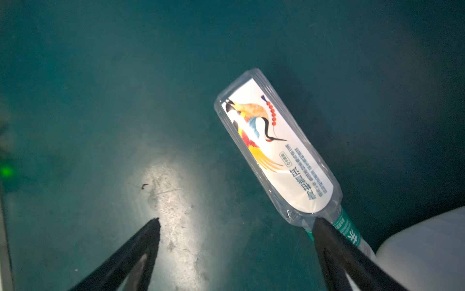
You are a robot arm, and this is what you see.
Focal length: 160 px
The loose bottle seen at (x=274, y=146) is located 2.7 in from the end effector's fingertips.
